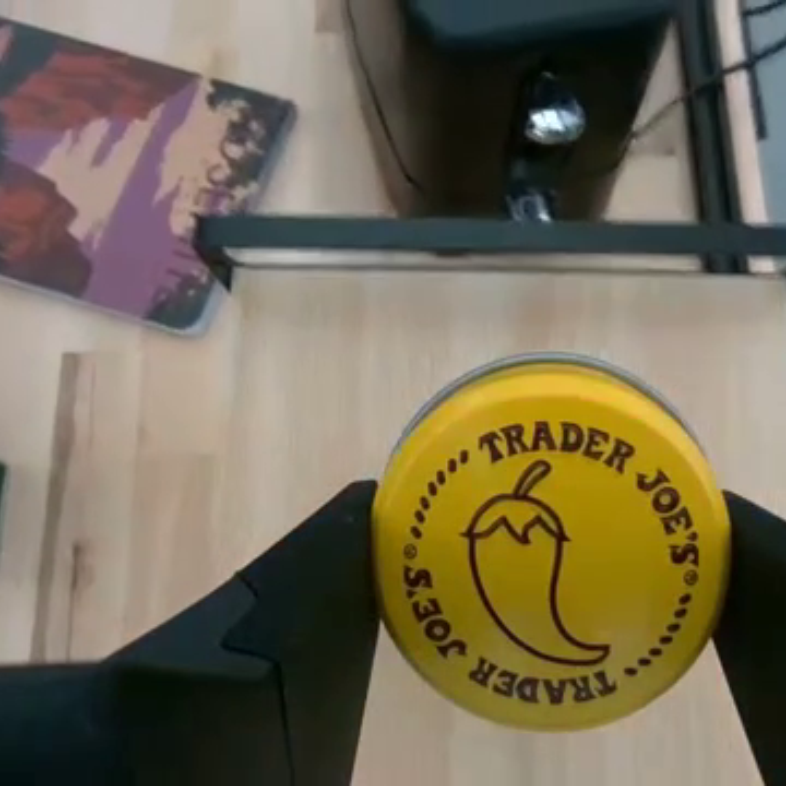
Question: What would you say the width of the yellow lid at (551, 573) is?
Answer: For the yellow lid at (551, 573), the width is 0.045 m.

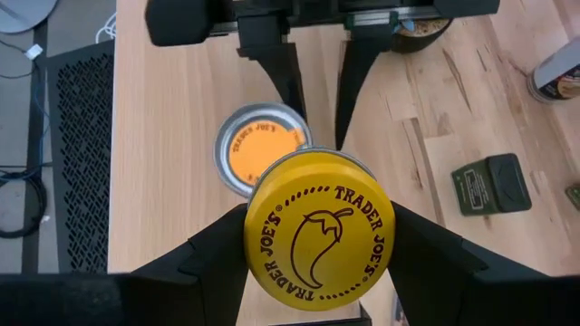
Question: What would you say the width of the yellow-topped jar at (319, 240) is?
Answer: For the yellow-topped jar at (319, 240), the width is 0.046 m.

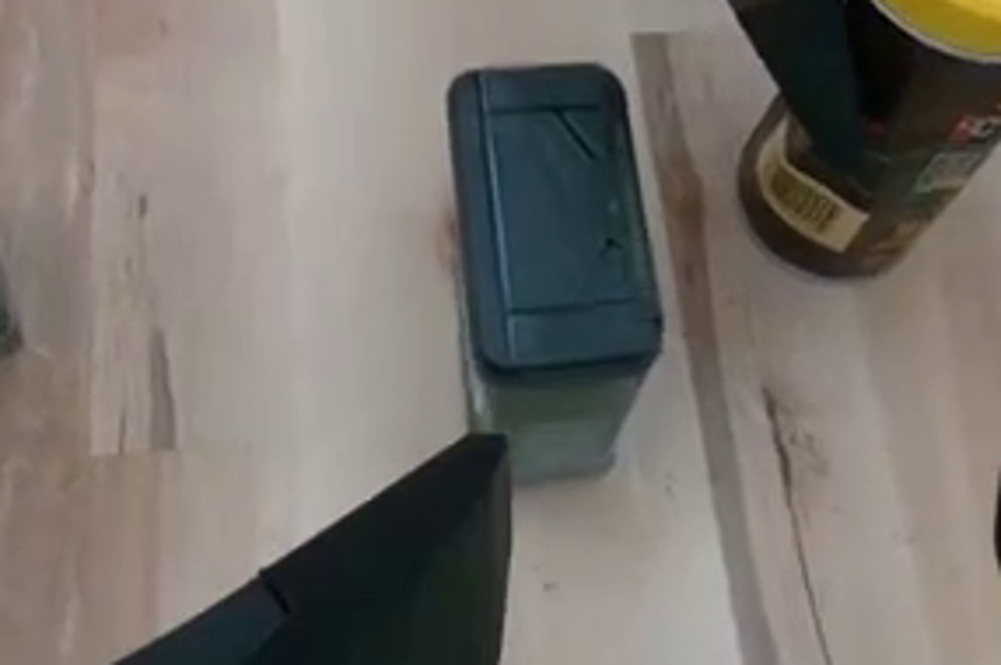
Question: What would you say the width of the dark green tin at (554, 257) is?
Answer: For the dark green tin at (554, 257), the width is 0.032 m.

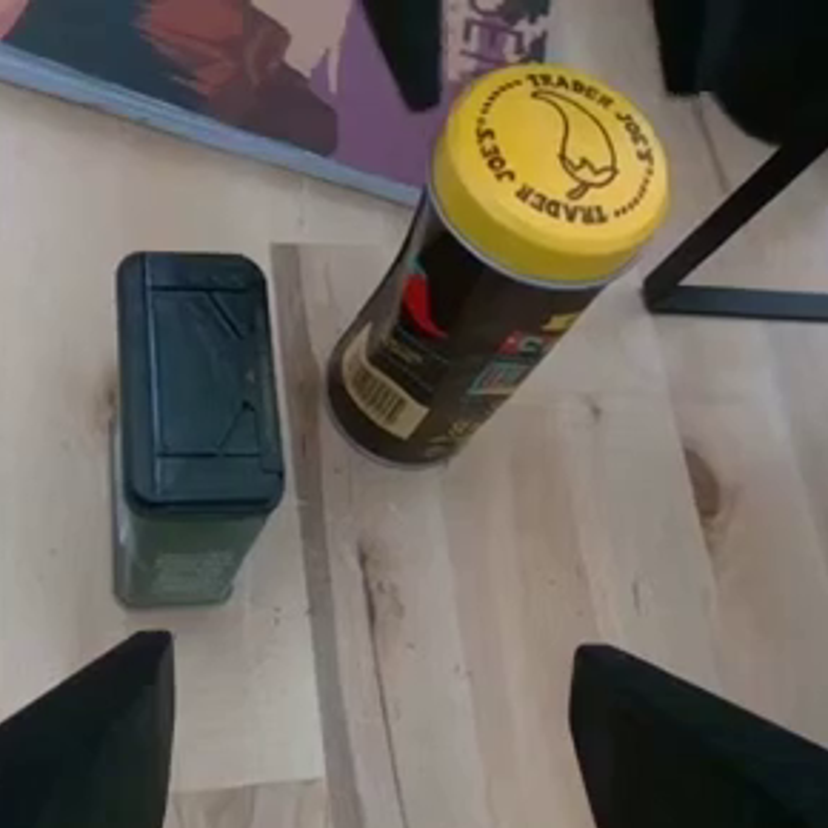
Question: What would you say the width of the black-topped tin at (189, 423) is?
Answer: For the black-topped tin at (189, 423), the width is 0.033 m.

